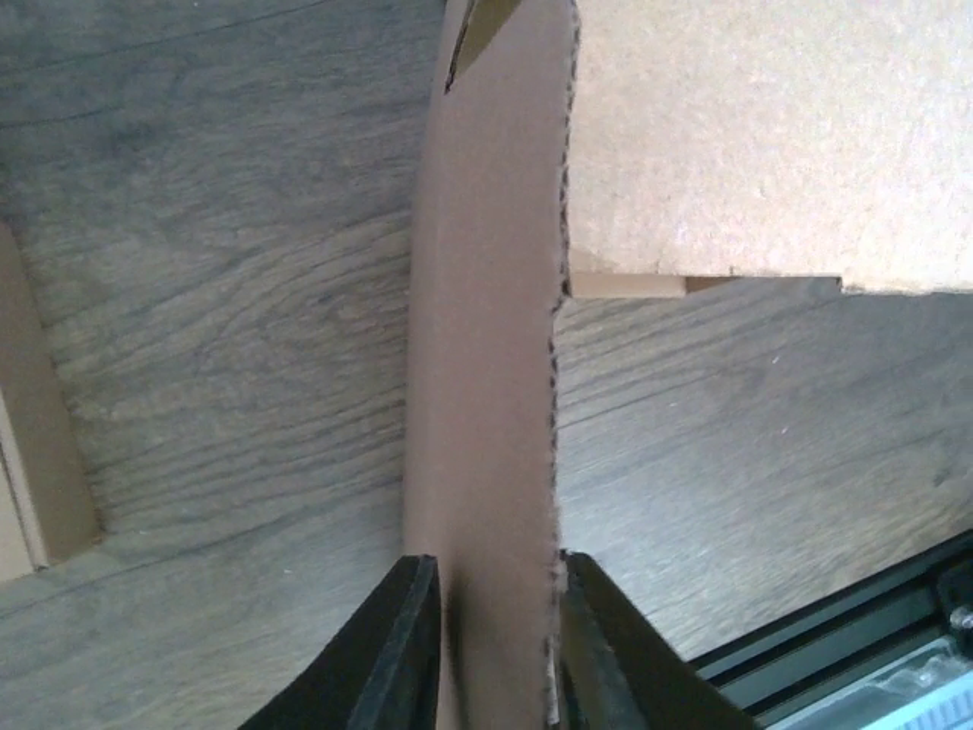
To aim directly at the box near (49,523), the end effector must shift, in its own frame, down.
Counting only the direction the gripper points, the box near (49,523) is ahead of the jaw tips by 15.1 cm.
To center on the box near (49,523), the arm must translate left.
